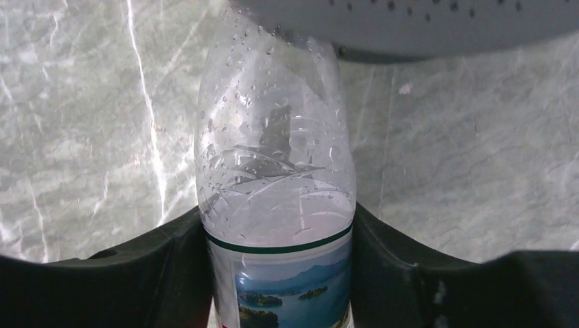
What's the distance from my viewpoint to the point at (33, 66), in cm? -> 14.8
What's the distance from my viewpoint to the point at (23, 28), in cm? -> 14.3
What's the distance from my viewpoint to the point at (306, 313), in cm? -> 9.3
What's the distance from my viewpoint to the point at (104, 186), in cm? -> 16.4
